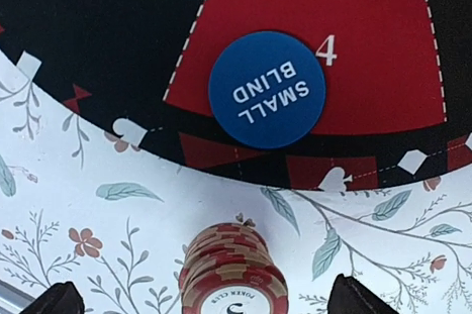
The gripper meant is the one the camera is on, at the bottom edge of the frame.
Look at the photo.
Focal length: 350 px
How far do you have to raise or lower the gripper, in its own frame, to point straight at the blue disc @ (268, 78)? Up 4.6 centimeters
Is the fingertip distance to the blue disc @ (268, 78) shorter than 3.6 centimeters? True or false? False
